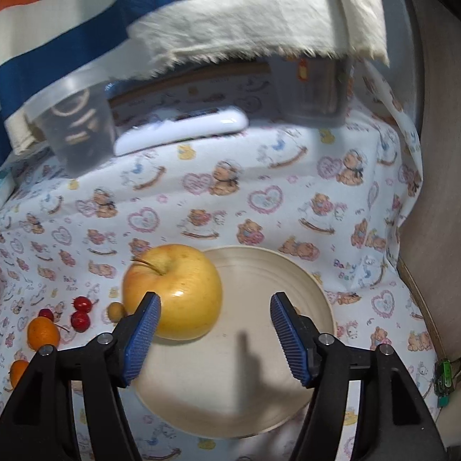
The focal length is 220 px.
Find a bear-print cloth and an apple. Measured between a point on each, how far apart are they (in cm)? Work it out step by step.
Bear-print cloth: pixel (251, 199), depth ~ 21.7 cm
Apple: pixel (177, 291), depth ~ 15.7 cm
Gap in the image plane ~ 10.3 cm
Depth gap = 21.7 - 15.7 = 6.0 cm
Straight-line distance = sqrt(gap in the image plane**2 + depth gap**2) = sqrt(10.3**2 + 6.0**2) = 11.9 cm
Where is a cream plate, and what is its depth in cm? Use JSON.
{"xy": [251, 372], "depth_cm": 16.2}
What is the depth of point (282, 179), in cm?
20.1
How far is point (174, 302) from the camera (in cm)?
15.4
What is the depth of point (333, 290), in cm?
22.4
